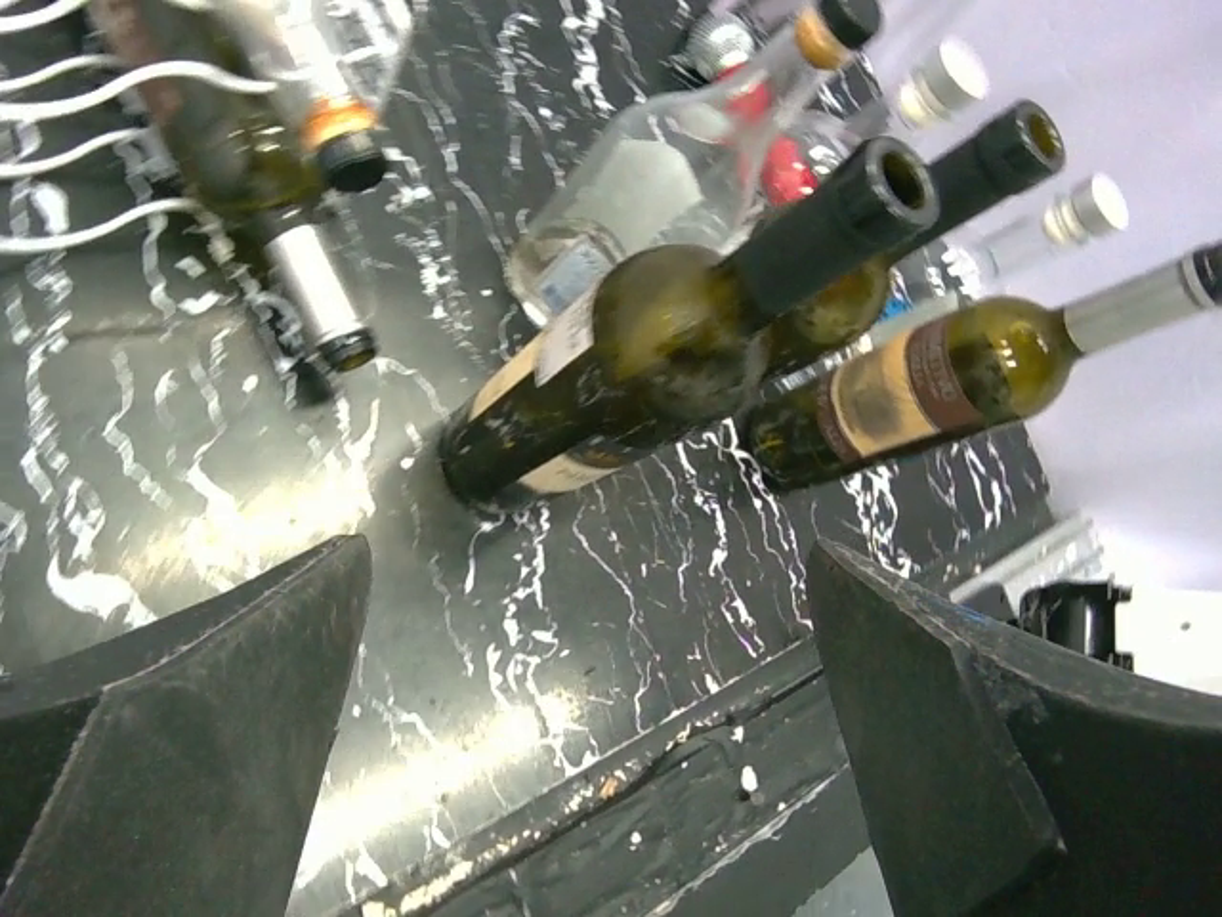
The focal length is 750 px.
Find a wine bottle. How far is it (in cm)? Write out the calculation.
Location: (669, 172)
Edges: (664, 94), (738, 226)
Apparent span = √((738 - 664)² + (226 - 94)²) = 151 px
Actual span ≈ 7.4 cm
Depth = focal length × actual span / apparent span = 750 × 7.4 / 151 = 36.8 cm
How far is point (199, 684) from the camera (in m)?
0.085
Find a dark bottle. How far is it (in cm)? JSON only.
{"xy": [1016, 151], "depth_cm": 25.6}
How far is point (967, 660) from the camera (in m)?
0.088
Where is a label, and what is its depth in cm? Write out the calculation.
Location: (892, 396)
Edges: (876, 351), (907, 443)
Apparent span = √((907 - 876)² + (443 - 351)²) = 97 px
Actual span ≈ 5.9 cm
Depth = focal length × actual span / apparent span = 750 × 5.9 / 97 = 45.6 cm
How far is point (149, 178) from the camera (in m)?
0.386
